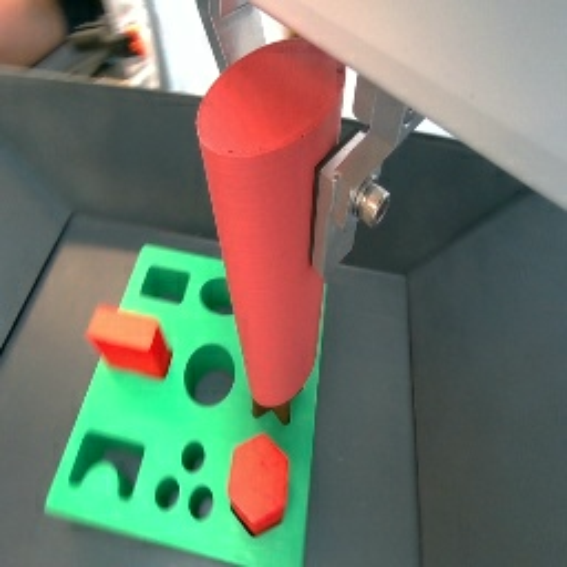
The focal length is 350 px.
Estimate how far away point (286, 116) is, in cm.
11.0
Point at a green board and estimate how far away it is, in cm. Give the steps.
Position in the image: (147, 459)
Edges: (93, 376), (311, 434)
Span in the image = √((311 - 93)² + (434 - 376)²) = 226 px
Real span ≈ 22.7 cm
Distance = focal length × real span / span in the image = 350 × 22.7 / 226 = 35.2 cm
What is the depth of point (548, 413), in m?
0.296
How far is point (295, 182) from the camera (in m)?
0.115
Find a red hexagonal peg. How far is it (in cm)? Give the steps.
Position in the image: (258, 479)
Edges: (229, 485), (286, 485)
Span in the image = 286 - 229 = 57 px
Real span ≈ 4.5 cm
Distance = focal length × real span / span in the image = 350 × 4.5 / 57 = 27.6 cm
